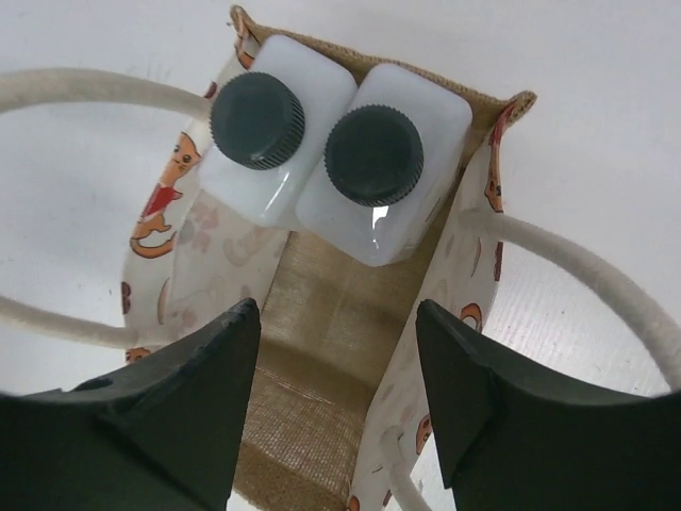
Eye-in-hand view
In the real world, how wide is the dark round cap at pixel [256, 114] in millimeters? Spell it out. Thirty-six millimetres
